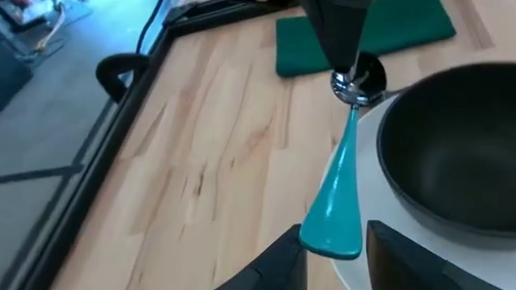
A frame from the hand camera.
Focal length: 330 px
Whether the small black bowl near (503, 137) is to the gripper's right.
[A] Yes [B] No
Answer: [A]
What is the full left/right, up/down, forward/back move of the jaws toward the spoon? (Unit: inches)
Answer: Left: 0.1 inches, up: 0.3 inches, back: 0.3 inches.
